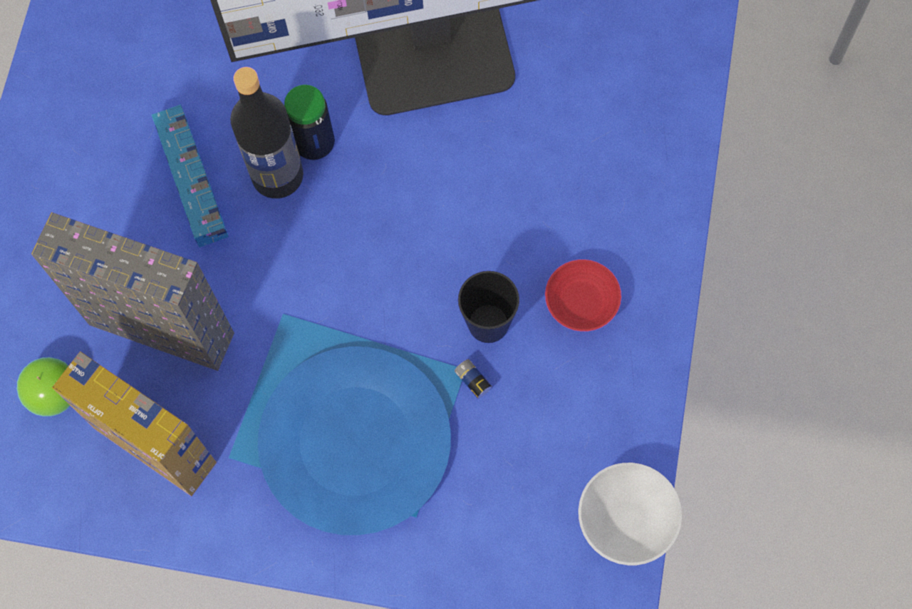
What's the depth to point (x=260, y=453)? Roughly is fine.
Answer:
7ft
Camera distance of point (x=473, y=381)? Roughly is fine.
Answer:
7ft
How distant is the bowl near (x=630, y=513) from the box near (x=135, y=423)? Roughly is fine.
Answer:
2ft
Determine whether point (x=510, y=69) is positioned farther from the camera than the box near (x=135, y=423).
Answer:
yes
